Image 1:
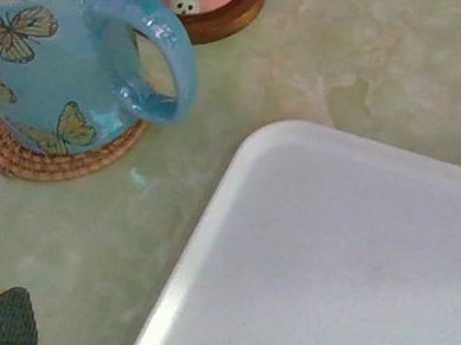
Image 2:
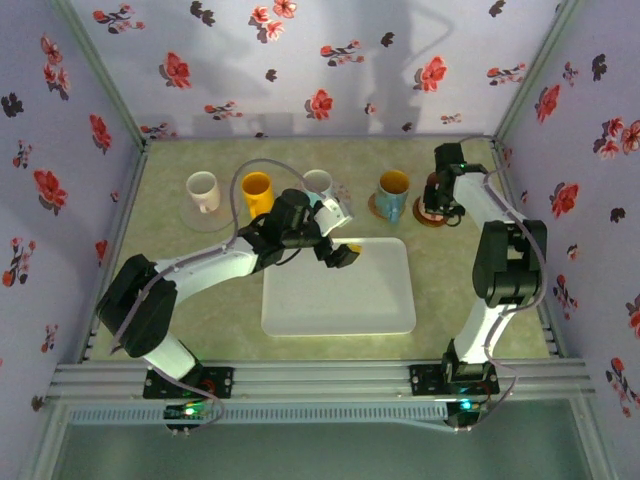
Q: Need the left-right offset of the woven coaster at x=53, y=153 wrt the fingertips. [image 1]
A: 141 mm to the left
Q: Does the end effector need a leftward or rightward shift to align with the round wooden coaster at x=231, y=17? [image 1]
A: left
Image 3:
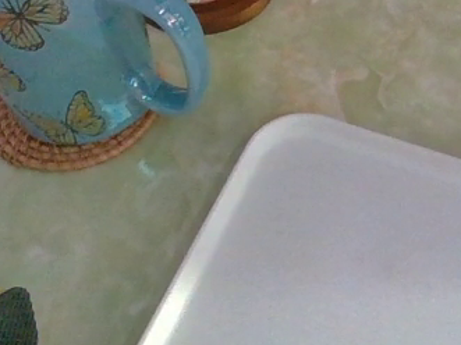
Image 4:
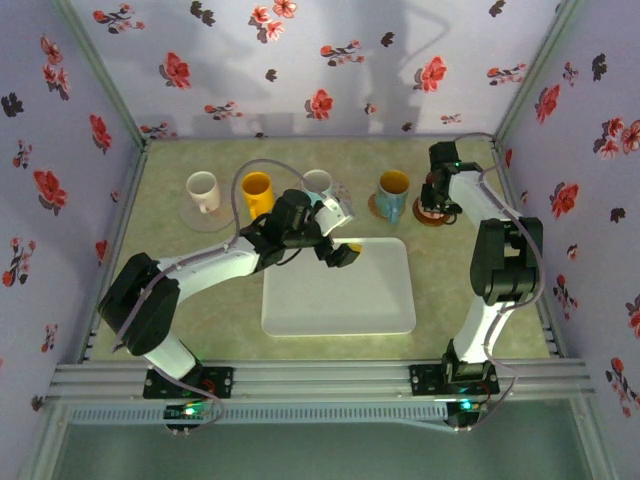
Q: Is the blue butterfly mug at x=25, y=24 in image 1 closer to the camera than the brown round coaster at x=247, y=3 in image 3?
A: yes
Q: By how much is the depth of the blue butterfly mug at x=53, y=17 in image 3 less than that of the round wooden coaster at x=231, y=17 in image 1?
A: 146 mm
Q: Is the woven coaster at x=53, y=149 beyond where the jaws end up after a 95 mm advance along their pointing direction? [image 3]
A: yes
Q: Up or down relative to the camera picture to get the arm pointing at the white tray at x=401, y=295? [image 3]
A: down
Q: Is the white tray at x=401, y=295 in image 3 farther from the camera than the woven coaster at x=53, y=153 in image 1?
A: no
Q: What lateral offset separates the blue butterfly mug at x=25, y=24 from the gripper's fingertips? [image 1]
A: 117 mm to the left
